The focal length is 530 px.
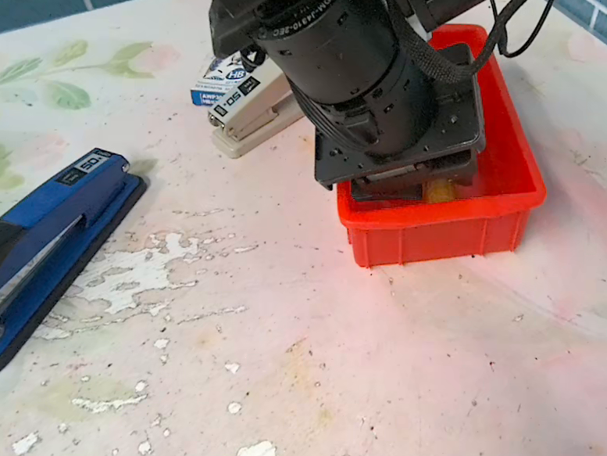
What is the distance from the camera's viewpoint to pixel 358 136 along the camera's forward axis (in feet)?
0.893

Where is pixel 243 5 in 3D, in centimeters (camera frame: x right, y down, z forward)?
(-2.1, -7.7, 19.7)

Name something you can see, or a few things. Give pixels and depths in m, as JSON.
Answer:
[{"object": "small white stapler", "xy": [243, 113], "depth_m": 0.434}, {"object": "blue stapler", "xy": [25, 260], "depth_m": 0.367}]

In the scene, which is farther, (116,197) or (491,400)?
(116,197)

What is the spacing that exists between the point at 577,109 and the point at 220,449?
1.257 ft

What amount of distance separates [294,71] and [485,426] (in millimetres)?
214

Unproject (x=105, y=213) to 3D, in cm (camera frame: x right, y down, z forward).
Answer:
(-13.5, -1.1, 41.7)

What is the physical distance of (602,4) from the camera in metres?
0.518

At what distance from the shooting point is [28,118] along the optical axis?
509 millimetres

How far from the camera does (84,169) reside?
1.325 feet

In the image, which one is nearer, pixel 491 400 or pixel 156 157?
pixel 491 400

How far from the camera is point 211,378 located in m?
0.344

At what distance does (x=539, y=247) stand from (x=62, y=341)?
1.050ft

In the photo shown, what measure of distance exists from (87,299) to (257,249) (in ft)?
0.362

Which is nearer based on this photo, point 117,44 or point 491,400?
point 491,400

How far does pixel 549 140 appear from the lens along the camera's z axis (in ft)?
1.385

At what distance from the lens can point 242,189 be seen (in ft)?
1.414

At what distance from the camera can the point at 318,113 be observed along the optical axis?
27.7 centimetres
